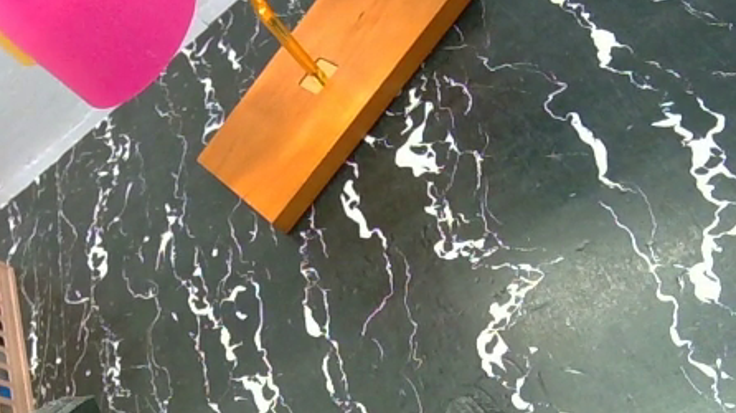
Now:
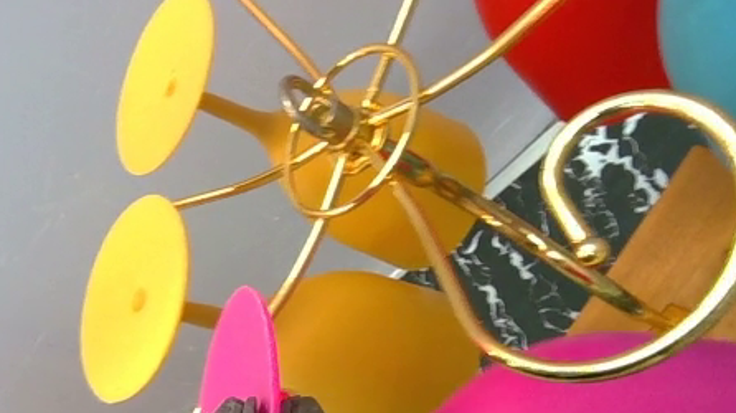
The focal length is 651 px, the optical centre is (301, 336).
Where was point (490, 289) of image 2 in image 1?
[208, 81]
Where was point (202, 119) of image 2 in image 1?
out of view
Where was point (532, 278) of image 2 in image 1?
[239, 67]
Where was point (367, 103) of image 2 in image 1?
out of view
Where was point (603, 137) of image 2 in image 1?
out of view
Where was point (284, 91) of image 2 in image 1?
out of view
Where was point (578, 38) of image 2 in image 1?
out of view
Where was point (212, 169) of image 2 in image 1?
out of view
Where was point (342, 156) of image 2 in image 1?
out of view
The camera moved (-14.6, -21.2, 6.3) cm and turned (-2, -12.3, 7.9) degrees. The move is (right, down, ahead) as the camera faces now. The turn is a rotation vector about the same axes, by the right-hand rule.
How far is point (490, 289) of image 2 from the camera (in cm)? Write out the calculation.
Match in image 1: (208, 81)
Lens distortion: small
With the camera's turn undone = (208, 81) rotated by (2, 12.3, -7.9) degrees = (312, 64)
Parallax in y = 64 − 289 = -225 px
Pixels from centre = 64 − 336 = -272 px
Depth = (focal length × move down − pixels from centre × move ahead) / parallax = (651 × (-21.2) − (-272) × 6.3) / (-225) = (-13801.2 − (-1713.6)) / (-225) = -12087.6 / (-225) = 53.7 cm
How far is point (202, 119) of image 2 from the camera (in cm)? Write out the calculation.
Match in image 1: out of view, so can't triangulate
Estimated depth ≈ 47.2 cm
